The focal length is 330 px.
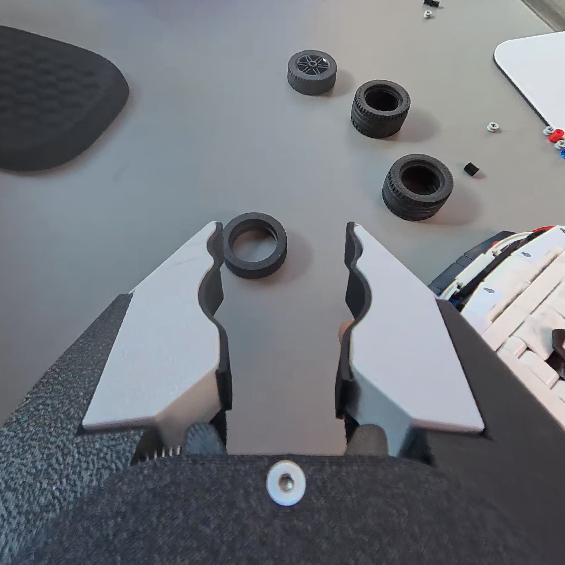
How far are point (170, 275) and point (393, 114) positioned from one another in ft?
0.702

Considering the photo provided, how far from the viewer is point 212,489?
52 millimetres

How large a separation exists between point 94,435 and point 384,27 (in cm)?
40.2

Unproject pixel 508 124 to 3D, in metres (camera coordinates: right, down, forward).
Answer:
(0.190, -0.134, 0.257)

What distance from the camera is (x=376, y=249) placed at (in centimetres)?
11.1

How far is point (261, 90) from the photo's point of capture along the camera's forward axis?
272 millimetres

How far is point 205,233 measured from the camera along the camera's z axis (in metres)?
0.121

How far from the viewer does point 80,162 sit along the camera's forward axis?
24.3 centimetres

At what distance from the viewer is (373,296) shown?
0.092 metres

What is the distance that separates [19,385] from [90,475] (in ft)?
0.561

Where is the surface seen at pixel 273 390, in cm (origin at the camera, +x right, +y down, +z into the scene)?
(-0.4, 5.7, 18.4)

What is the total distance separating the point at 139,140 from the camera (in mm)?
251

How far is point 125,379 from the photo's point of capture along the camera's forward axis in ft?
0.236

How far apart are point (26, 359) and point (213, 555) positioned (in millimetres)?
198

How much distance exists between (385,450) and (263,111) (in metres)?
0.269

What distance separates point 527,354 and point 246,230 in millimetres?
165

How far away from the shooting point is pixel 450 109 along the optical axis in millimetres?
264

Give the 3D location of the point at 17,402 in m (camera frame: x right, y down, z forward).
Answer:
(-0.140, 0.062, 0.183)
